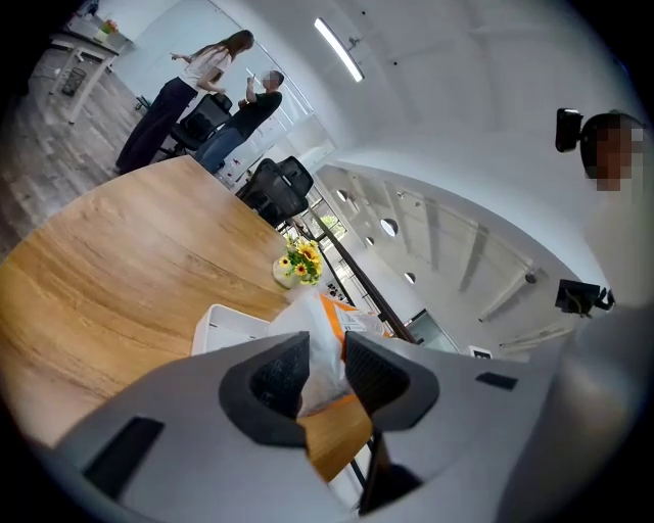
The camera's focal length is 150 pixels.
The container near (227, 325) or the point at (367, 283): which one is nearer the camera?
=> the container near (227, 325)
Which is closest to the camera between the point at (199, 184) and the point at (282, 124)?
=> The point at (199, 184), by the look of it.
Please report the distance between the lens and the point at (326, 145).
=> 3.22m or so.
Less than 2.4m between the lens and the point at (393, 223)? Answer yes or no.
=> no
